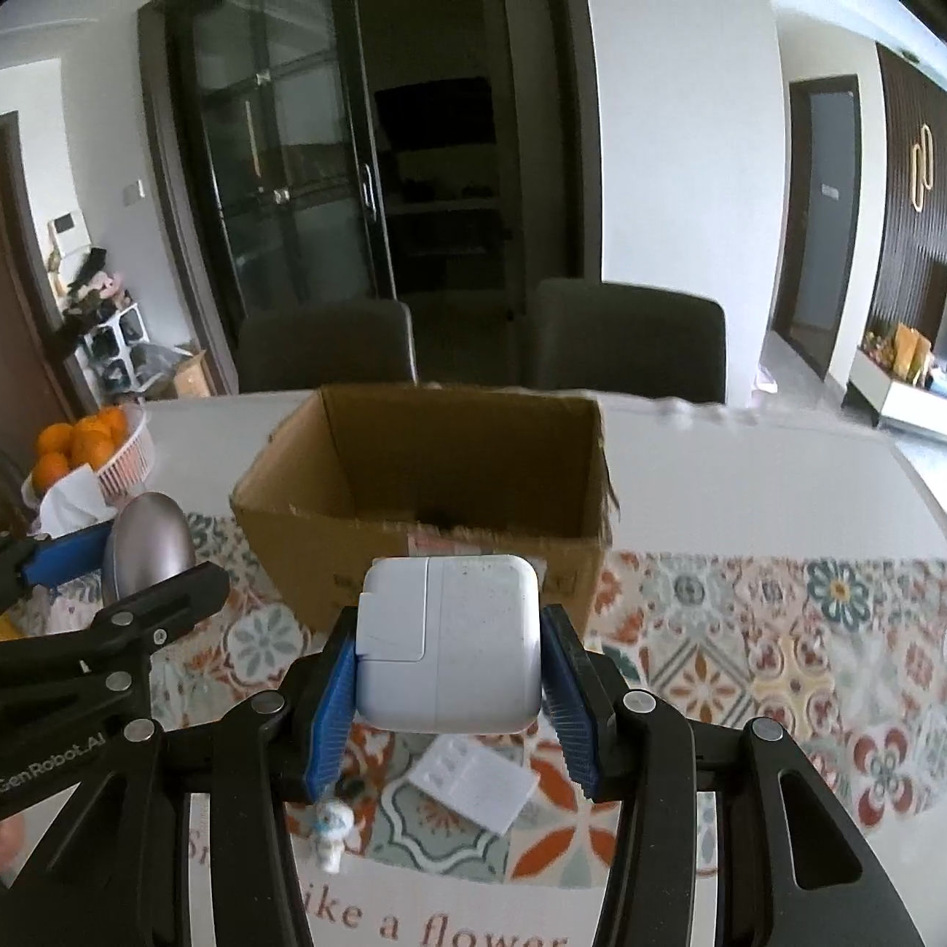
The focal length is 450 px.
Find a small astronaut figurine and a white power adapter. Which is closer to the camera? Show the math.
Small astronaut figurine: at (329, 831), depth ~ 22.1 cm
White power adapter: at (449, 645), depth ~ 10.0 cm
Comparison: 10.0 < 22.1
Answer: white power adapter
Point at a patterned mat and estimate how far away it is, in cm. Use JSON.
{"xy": [773, 656], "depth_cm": 29.4}
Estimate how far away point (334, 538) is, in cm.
25.8
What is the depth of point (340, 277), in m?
1.492
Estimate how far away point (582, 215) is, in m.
1.119
